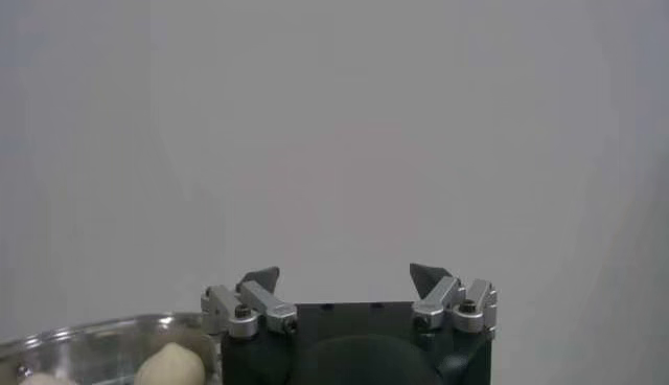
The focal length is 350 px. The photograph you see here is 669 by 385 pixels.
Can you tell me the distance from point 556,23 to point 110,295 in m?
0.933

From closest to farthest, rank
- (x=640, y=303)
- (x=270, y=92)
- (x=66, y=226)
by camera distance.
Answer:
1. (x=640, y=303)
2. (x=270, y=92)
3. (x=66, y=226)

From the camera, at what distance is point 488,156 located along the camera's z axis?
20.81 inches

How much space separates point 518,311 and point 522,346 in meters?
0.053

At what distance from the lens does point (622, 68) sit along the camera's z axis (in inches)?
19.29

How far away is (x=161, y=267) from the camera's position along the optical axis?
0.667 m

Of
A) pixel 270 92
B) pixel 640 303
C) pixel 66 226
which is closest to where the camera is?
pixel 640 303

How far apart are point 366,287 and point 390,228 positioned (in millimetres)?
104

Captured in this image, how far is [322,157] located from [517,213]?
321 millimetres

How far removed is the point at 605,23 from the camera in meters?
0.498

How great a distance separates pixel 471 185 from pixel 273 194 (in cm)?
33.3

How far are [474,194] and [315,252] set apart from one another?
10.83 inches

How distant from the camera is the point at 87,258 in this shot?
70.6 centimetres

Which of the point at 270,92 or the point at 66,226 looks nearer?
the point at 270,92

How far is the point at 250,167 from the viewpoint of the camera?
628mm

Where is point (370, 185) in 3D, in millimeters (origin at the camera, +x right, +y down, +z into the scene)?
(56, -22, 573)

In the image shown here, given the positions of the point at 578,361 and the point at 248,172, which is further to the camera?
the point at 248,172

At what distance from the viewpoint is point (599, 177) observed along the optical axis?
490mm

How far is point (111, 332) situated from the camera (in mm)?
443

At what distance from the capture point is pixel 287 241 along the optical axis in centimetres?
60.5

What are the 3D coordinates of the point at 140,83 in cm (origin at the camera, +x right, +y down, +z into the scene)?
(-38.1, -22.4, 66.3)

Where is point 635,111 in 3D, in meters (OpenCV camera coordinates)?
(0.424, -0.124, 0.484)

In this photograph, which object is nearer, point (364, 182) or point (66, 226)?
point (364, 182)
